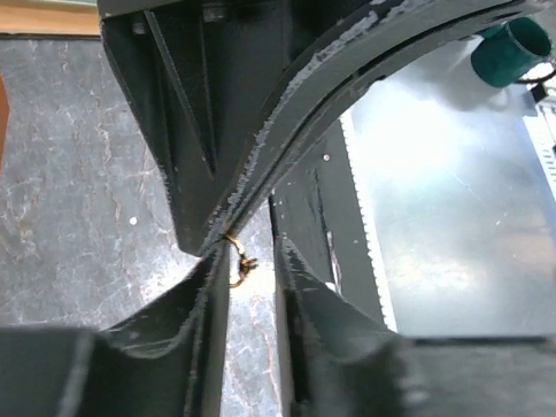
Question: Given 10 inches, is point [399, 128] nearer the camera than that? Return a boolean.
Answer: False

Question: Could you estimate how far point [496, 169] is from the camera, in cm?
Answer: 68.3

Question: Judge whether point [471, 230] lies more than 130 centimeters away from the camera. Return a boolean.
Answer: False

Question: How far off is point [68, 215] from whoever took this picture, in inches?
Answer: 16.9

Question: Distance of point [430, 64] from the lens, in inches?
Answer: 28.4

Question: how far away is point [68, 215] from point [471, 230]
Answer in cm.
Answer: 50.2

